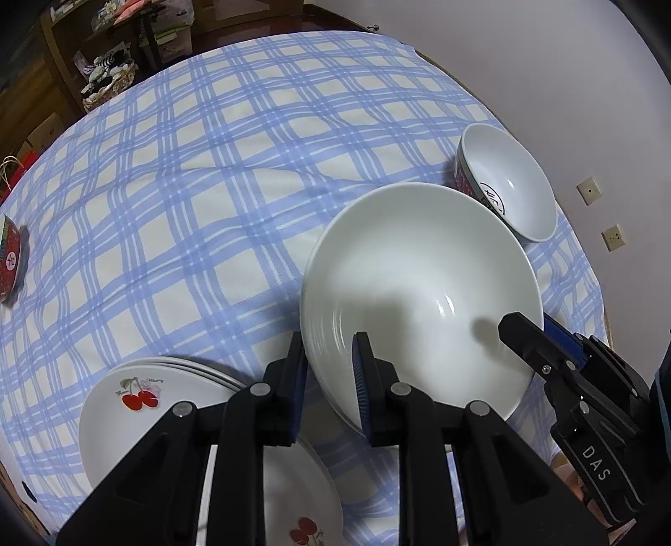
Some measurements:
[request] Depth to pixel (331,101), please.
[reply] Somewhere near 8.4 inches.
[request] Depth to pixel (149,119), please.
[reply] Somewhere near 7.7 inches.
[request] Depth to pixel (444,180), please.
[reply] Somewhere near 8.1 inches.
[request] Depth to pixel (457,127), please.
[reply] Somewhere near 9.3 inches.
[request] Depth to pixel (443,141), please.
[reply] Somewhere near 8.7 inches.
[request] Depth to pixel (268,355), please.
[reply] Somewhere near 5.9 inches.
